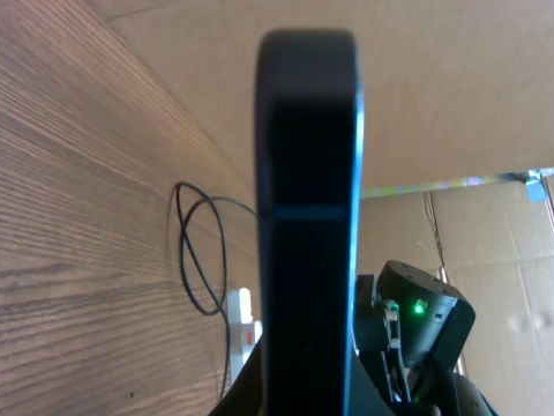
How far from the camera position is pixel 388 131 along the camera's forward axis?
2.284ft

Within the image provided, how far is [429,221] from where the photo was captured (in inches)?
38.63

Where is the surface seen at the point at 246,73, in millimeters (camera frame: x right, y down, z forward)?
(-40, -181, 509)

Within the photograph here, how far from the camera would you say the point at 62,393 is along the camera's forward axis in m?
0.285

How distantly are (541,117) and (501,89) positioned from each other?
0.543 feet

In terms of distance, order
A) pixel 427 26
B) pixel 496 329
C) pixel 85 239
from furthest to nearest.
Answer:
1. pixel 496 329
2. pixel 427 26
3. pixel 85 239

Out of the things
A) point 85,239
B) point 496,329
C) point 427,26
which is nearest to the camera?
point 85,239

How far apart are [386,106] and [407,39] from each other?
0.506 ft

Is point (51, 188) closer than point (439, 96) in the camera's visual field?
Yes

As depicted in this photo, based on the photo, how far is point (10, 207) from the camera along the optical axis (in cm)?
26.5

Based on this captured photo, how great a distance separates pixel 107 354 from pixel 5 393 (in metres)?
0.096

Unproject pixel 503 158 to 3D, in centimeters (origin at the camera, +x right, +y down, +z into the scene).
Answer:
(54.0, -11.7, 84.5)

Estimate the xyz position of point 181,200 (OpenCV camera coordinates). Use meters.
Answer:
(-0.127, -0.010, 0.520)

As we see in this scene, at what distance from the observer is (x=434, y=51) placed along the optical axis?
1.590ft

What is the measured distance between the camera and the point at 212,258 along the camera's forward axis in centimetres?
60.3

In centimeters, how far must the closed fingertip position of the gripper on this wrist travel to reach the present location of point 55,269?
26.4

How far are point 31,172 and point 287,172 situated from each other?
296 mm

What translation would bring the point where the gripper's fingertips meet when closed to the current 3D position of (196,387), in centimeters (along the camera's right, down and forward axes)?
(-10.9, 19.5, 39.1)

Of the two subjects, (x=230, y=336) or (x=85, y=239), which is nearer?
(x=85, y=239)

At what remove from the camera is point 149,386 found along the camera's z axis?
0.387 m

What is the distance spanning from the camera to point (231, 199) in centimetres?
73.4

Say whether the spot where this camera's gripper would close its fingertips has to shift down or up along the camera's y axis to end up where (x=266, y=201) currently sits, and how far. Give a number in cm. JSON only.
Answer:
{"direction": "up", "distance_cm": 3.5}

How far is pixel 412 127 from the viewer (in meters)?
0.685

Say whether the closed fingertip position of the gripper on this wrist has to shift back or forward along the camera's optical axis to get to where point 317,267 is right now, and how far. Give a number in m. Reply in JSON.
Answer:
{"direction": "back", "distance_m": 0.041}

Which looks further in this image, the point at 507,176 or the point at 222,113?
the point at 507,176

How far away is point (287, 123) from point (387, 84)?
56.2 cm

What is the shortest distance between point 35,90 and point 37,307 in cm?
16.1
